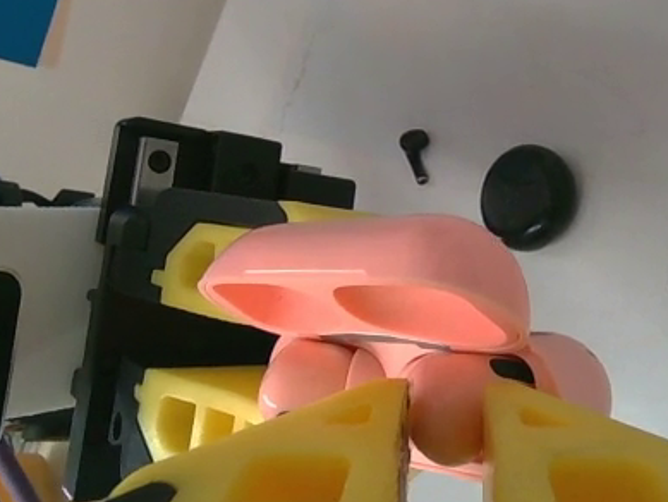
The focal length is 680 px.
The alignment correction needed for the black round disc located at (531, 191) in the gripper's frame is 3.8 centimeters right and 7.0 centimeters down.
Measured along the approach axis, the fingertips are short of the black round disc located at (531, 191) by 19.5 centimeters.
